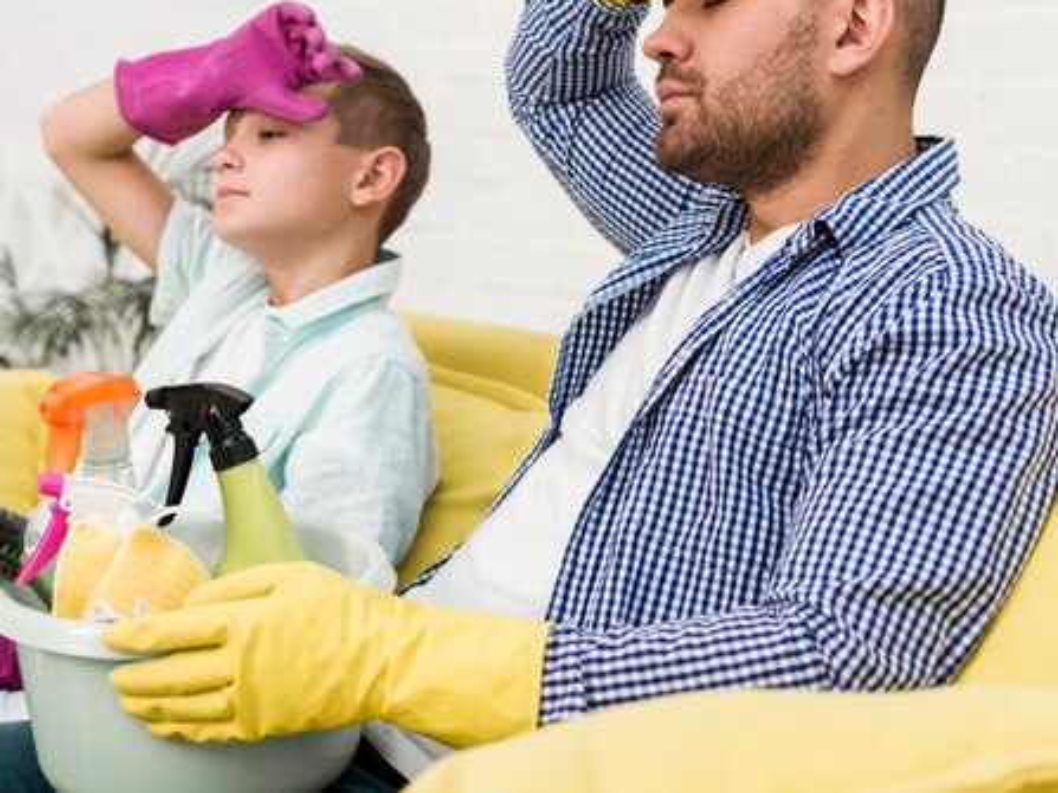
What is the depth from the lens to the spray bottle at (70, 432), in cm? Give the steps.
Opposite edges: (61, 378), (37, 576)
True size across the view: about 15.1 cm
Size in the image = sqrt((61 - 37)^2 + (576 - 378)^2) = 199 px
Focal length: about 1760 px
Depth = focal length * true size / size in the image = 1760 * 15.1 / 199 = 133.5 cm
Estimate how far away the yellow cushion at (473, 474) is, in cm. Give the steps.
Opposite edges: (439, 362), (404, 588)
True size across the view: about 22.4 cm
Size in the image = sqrt((439 - 404)^2 + (588 - 362)^2) = 229 px
Depth = focal length * true size / size in the image = 1760 * 22.4 / 229 = 172.2 cm
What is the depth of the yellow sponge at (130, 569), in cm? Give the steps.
Opposite edges: (55, 565), (210, 576)
True size across the view: about 9.8 cm
Size in the image = sqrt((210 - 55)^2 + (576 - 565)^2) = 155 px
Depth = focal length * true size / size in the image = 1760 * 9.8 / 155 = 111.3 cm
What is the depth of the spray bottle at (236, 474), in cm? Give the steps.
Opposite edges: (185, 383), (248, 567)
True size across the view: about 13.4 cm
Size in the image = sqrt((248 - 185)^2 + (567 - 383)^2) = 194 px
Depth = focal length * true size / size in the image = 1760 * 13.4 / 194 = 121.6 cm
